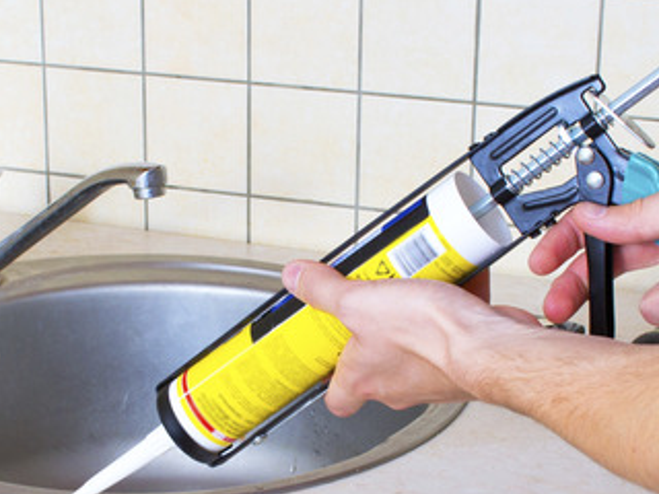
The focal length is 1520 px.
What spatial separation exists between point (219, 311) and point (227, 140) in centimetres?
20

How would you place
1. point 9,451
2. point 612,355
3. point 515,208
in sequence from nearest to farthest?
point 612,355 < point 515,208 < point 9,451

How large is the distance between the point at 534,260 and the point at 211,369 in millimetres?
267

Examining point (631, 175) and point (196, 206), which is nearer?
point (631, 175)

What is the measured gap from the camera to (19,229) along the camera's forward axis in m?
1.43

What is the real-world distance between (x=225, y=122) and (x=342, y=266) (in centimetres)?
61

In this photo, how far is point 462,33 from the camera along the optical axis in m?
1.47

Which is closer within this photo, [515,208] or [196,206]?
[515,208]

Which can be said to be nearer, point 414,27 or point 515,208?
point 515,208

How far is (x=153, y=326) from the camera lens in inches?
59.3

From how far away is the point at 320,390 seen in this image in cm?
103

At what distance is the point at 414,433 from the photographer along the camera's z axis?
3.86 ft

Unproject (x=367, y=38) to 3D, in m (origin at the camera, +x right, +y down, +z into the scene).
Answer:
(0.04, -0.21, 1.50)

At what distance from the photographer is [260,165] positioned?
1.58 metres

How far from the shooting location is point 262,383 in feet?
3.34

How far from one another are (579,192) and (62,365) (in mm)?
689

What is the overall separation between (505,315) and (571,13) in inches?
24.3

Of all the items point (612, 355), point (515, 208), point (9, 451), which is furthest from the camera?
point (9, 451)

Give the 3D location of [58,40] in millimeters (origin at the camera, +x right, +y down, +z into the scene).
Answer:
(-283, -217, 1617)

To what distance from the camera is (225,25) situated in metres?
1.55

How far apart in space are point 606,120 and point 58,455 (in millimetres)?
751

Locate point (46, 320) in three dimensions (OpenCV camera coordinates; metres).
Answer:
(-0.27, 0.07, 1.48)

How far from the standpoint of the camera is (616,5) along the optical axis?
1415 millimetres
